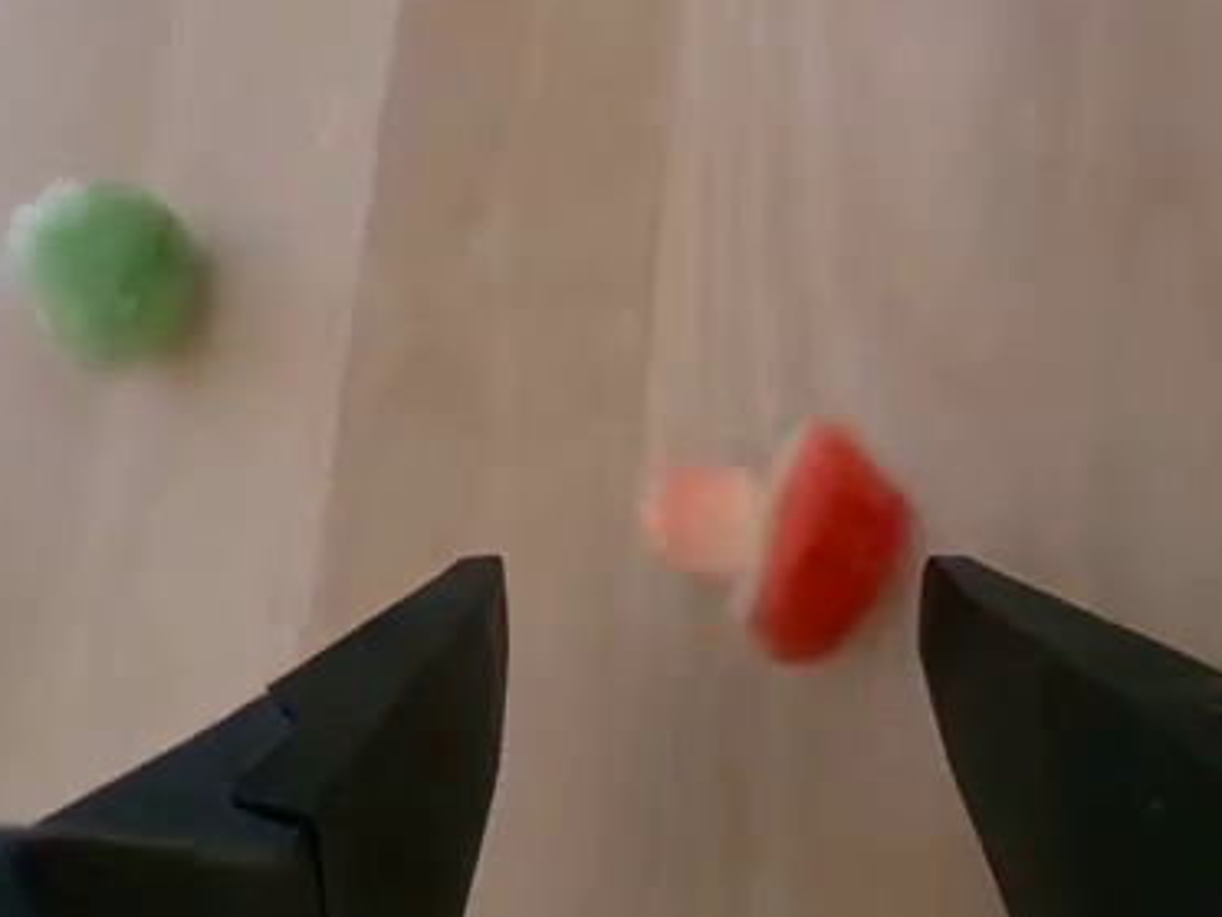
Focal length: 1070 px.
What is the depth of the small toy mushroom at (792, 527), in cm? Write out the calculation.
Real span ≈ 2.5 cm
Edge pixels: (724, 467), (875, 600)
Span in the image = √((875 - 724)² + (600 - 467)²) = 201 px
Depth = focal length × real span / span in the image = 1070 × 2.5 / 201 = 13.3 cm
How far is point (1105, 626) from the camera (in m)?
0.087
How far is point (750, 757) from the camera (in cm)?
12.8
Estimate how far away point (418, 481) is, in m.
0.153
